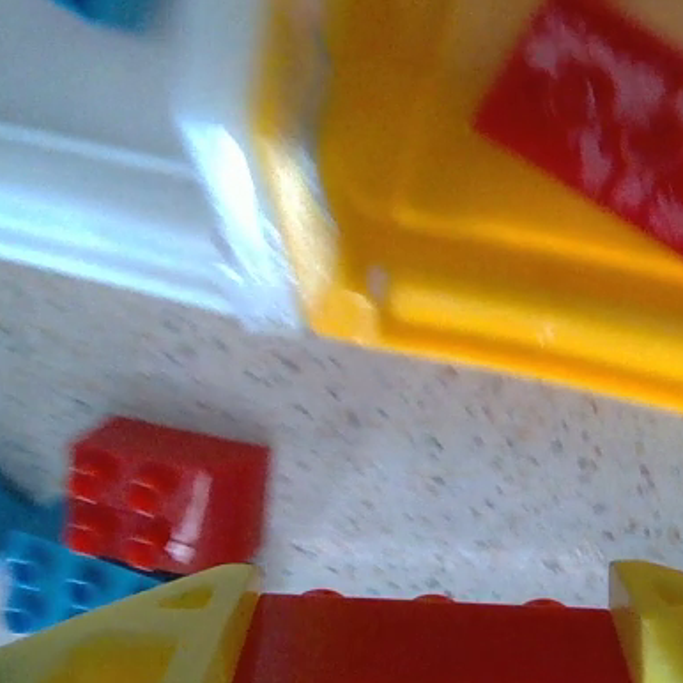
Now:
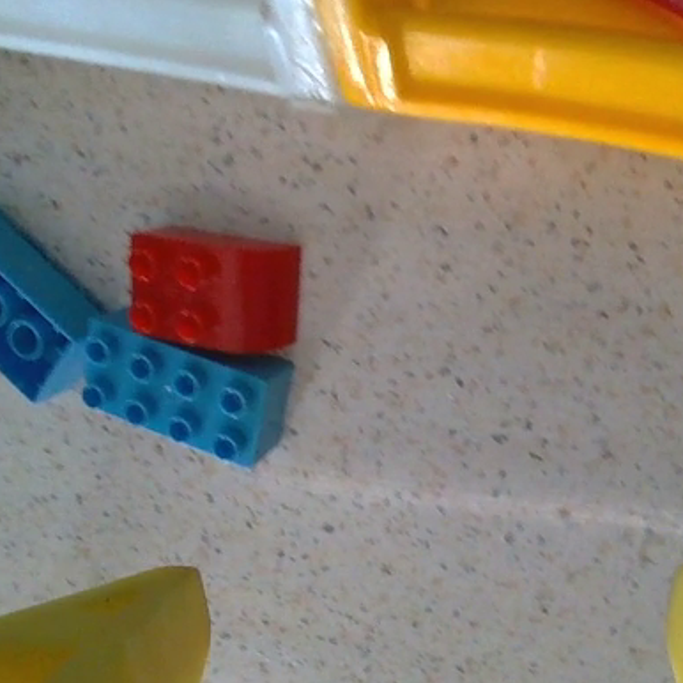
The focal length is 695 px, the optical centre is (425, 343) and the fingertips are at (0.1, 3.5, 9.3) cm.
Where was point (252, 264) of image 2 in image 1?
[217, 482]
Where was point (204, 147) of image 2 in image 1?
[155, 334]
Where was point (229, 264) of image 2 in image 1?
[188, 484]
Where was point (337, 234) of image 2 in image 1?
[314, 438]
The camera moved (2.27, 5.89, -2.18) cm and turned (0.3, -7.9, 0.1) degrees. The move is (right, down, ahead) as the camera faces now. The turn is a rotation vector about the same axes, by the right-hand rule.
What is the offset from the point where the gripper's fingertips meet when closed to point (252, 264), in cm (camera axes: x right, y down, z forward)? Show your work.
Match in image 1: (217, 482)
Lens distortion: small
Without the rotation = (217, 482) rotated by (-0.3, 7.9, -0.1) degrees = (318, 482)
Shift in y = 482 − 264 = 218 px
Pixels from centre = 482 − 343 = 139 px
Depth = (focal length × move down − pixels from centre × move ahead) / shift = (695 × 5.89 − 139 × (-2.18)) / 218 = (4093.55 − (-303.02)) / 218 = 4396.57 / 218 = 20.2 cm
Right of the camera = (x − centre x) × depth / focal length = (252 − 425) × 20.2 / 695 = -5.0 cm
Down from the camera = (y − centre y) × depth / focal length = (264 − 343) × 20.2 / 695 = -2.3 cm
Offset = (right, down, depth) − fingertips = (-5.0, -2.3, 20.2) − (0.1, 3.5, 9.3) = (-5.1, -5.8, 10.9) cm
Between the fingers? no
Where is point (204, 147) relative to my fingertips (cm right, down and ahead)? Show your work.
Match in image 1: (155, 334)
Lens distortion: small
Without the rotation = (155, 334) rotated by (-0.3, 7.9, -0.1) degrees = (260, 338)
Shift in y = 338 − 147 = 191 px
Pixels from centre = 338 − 343 = -5 px
Depth = (focal length × move down − pixels from centre × move ahead) / shift = (695 × 5.89 − (-5) × (-2.18)) / 191 = (4093.55 − 10.9) / 191 = 4082.65 / 191 = 21.4 cm
Right of the camera = (x − centre x) × depth / focal length = (204 − 425) × 21.4 / 695 = -6.8 cm
Down from the camera = (y − centre y) × depth / focal length = (147 − 343) × 21.4 / 695 = -6.0 cm
Offset = (right, down, depth) − fingertips = (-6.8, -6.0, 21.4) − (0.1, 3.5, 9.3) = (-6.9, -9.5, 12.1) cm
Between the fingers? no
